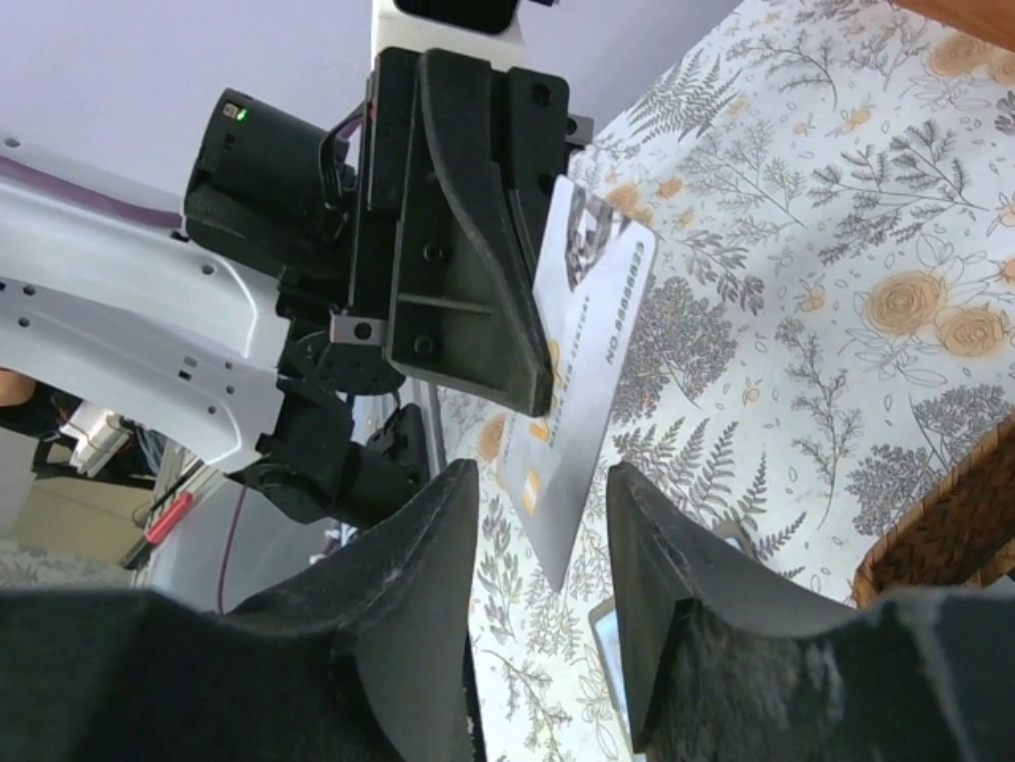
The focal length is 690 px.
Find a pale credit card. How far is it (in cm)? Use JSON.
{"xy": [597, 253], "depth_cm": 14.5}
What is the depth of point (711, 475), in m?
0.392
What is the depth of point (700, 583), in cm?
8.0
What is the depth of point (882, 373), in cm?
35.2
